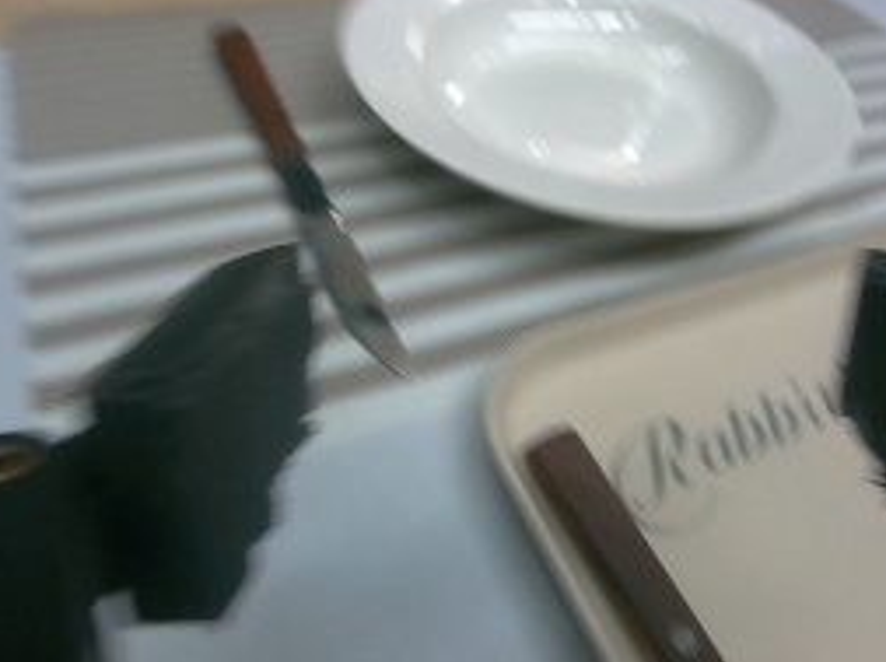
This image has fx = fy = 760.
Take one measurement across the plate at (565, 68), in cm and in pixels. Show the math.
Physical size ≈ 20.6 cm
Edges: (341, 34), (853, 136)
Apparent size = sqrt((853 - 341)^2 + (136 - 34)^2) = 522 px
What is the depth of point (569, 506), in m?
0.197
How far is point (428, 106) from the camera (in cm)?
29.3
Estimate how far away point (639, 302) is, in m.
0.247
